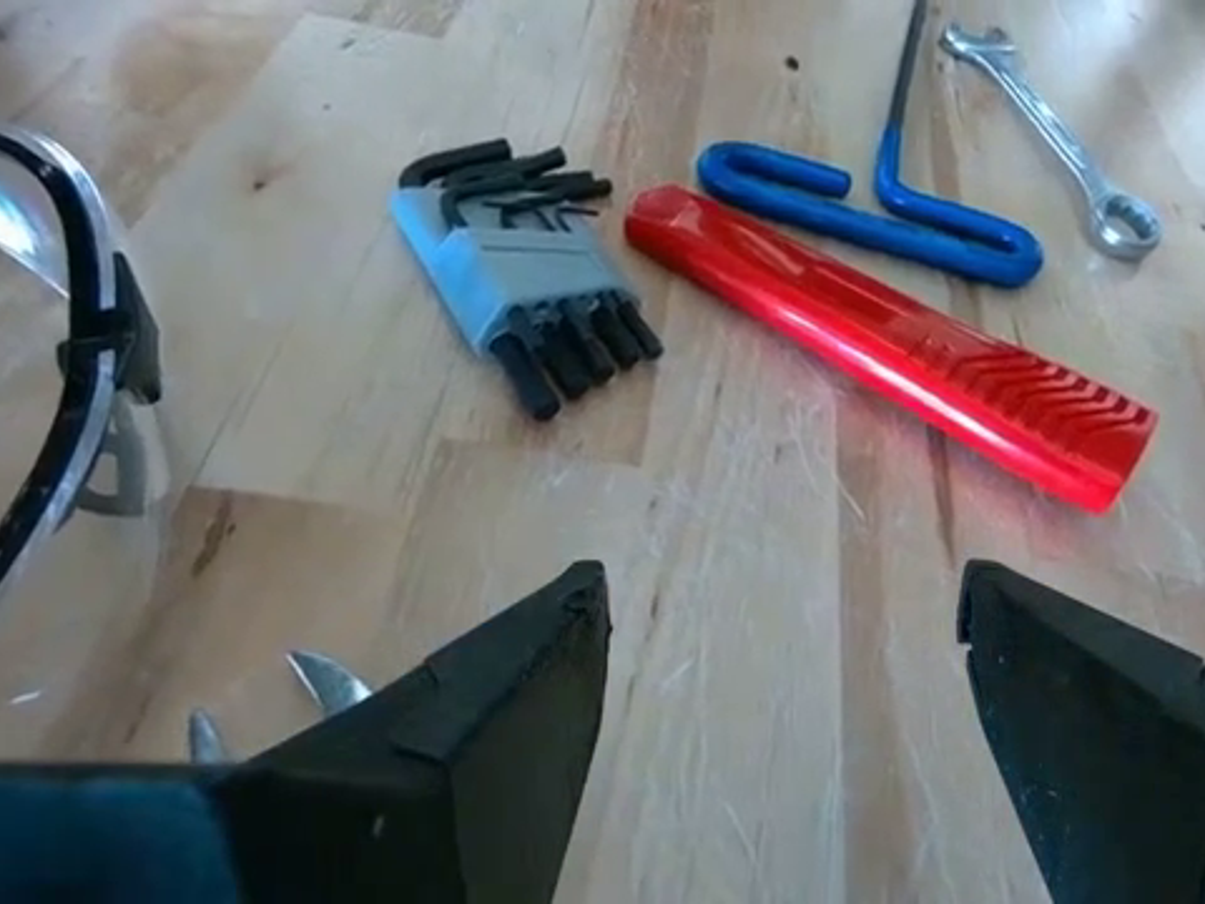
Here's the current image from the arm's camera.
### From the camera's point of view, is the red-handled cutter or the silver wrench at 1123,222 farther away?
silver wrench

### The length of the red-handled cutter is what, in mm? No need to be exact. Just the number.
138

